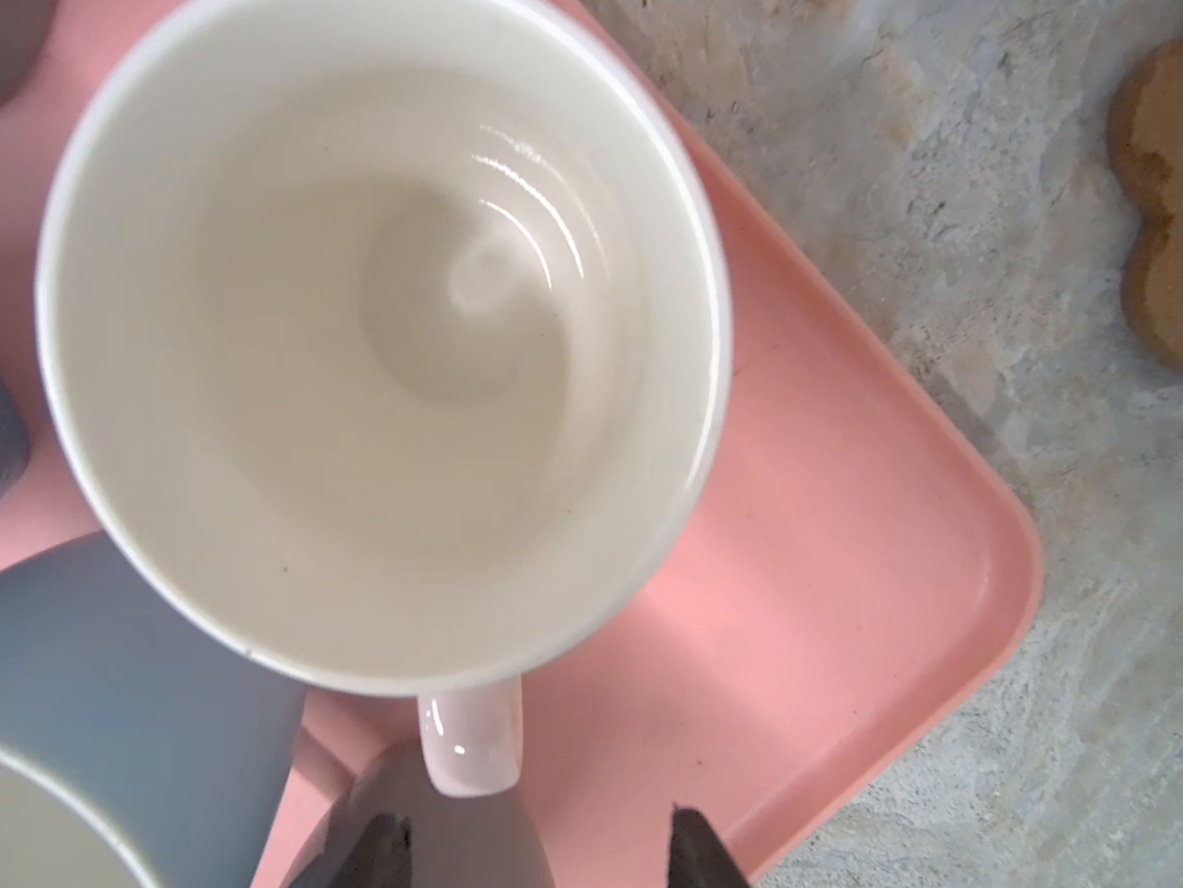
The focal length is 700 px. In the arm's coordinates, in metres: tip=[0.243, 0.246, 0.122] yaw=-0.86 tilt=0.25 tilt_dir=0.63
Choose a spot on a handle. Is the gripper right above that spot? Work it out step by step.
Handle: pixel (471, 741)
Spot straight below the gripper: (530, 742)
Gap right in the image: about -0.009 m
Gap up in the image: about 0.001 m
Image right, in the arm's axes = (cos(yaw), sin(yaw)) = (cos(-0.86), sin(-0.86)) = (0.652, -0.758)
Image up, in the arm's axes = (-sin(yaw), cos(yaw)) = (0.758, 0.652)
Move = gap right * image right + gap up * image up = -0.009 * (0.652, -0.758) + 0.001 * (0.758, 0.652) = (-0.005, 0.007) m
Goal = tip + move = (0.243, 0.246) + (-0.005, 0.007) = (0.238, 0.253) m
Distance to move = sqrt((-0.005)^2 + 0.007^2) = 0.009 m
Lined up (within 0.02 m)? 0.009 < 0.02, so yes
